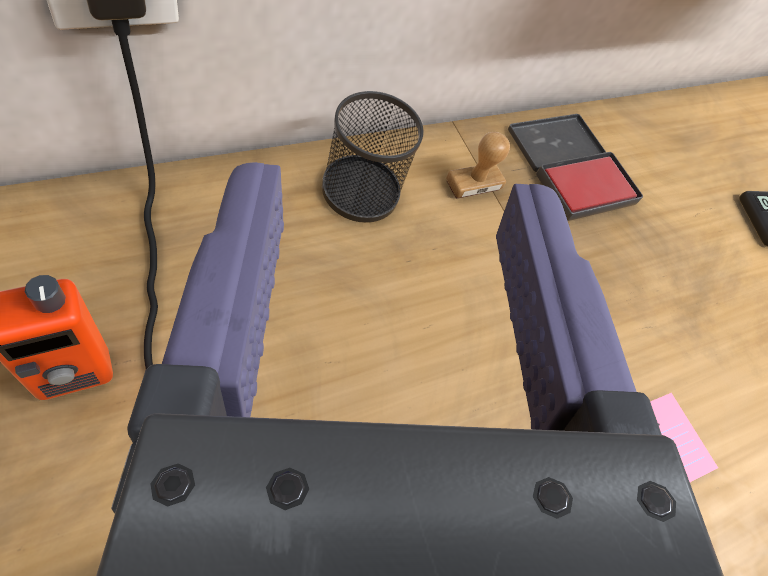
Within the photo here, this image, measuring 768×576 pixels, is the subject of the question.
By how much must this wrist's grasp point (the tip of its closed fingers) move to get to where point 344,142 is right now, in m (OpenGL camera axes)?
(-0.037, 0.107, -0.360)

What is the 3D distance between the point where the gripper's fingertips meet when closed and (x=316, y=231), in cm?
42.9

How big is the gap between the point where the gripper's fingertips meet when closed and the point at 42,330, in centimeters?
29.8

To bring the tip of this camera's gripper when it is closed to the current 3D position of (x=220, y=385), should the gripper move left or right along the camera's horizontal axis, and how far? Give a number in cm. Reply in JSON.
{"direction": "left", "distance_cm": 2.7}

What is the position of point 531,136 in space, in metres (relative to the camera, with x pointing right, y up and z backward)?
(0.181, 0.186, -0.685)

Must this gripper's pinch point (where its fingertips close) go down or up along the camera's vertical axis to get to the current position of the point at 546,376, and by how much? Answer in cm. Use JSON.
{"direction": "down", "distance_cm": 3.5}

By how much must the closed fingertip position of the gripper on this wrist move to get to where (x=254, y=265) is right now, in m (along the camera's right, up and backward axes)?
(-0.026, -0.016, 0.028)

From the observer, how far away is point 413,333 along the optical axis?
519mm

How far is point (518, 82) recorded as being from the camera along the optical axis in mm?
662

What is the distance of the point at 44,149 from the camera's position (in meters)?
0.489

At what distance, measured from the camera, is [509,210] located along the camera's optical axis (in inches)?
4.87

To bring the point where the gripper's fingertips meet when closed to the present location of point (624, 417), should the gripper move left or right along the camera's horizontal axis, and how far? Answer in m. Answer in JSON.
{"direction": "right", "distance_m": 0.034}

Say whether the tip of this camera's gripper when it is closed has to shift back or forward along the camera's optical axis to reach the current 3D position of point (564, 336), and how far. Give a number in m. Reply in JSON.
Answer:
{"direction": "back", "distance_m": 0.032}

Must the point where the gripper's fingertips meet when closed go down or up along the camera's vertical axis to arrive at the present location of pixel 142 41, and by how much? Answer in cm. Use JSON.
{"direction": "up", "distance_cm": 17.3}

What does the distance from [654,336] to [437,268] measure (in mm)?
238

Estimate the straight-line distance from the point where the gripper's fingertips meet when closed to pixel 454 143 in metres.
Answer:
0.551

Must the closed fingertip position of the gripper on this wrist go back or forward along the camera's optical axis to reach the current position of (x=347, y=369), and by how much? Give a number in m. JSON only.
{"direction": "forward", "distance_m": 0.358}

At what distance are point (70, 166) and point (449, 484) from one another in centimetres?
55.6

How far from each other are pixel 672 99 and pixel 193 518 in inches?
35.39

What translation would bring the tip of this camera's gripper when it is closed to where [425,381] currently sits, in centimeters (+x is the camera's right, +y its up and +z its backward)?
(3.5, -10.3, -36.9)
